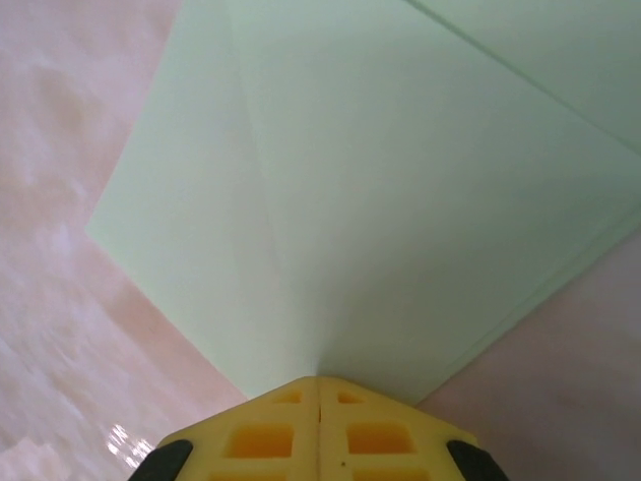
- depth to the spot at (x=588, y=440) (cm): 7
- the spot at (x=103, y=255) camera range (cm): 12
- estimated depth of the spot at (x=74, y=391) (cm): 15
- sensor-to-spot at (x=573, y=181) distance (cm): 6
- distance camera to the spot at (x=161, y=320) (cm): 11
- the spot at (x=588, y=440) ↔ the spot at (x=232, y=246) distance (cm): 8
- the spot at (x=232, y=246) depth value (cm): 9
